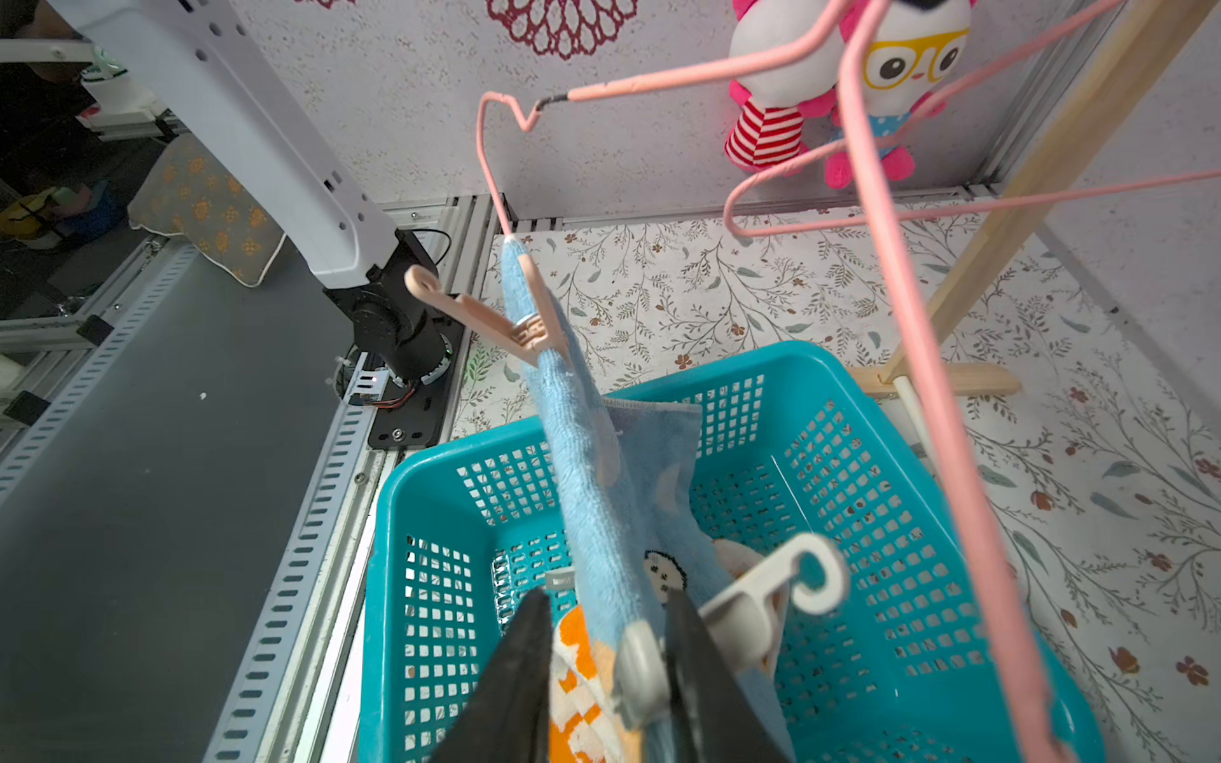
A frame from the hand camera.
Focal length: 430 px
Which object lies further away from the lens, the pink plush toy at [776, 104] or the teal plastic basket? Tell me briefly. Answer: The more distant is the pink plush toy.
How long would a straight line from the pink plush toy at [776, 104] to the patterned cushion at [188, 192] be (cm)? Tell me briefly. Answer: My estimate is 81.2 cm.
